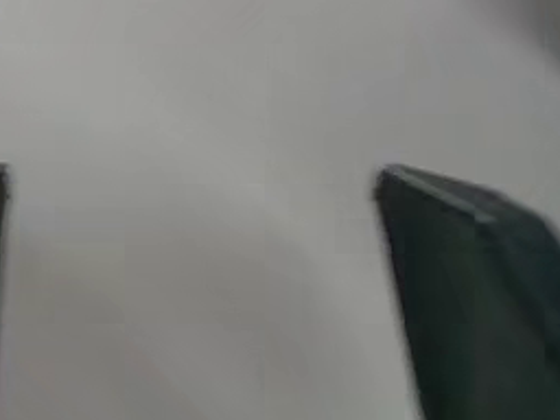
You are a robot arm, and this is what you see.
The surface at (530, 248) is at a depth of 7.8 cm.
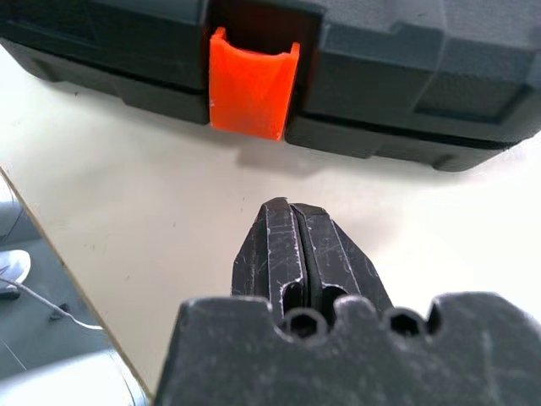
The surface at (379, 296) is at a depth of 6.1 cm.
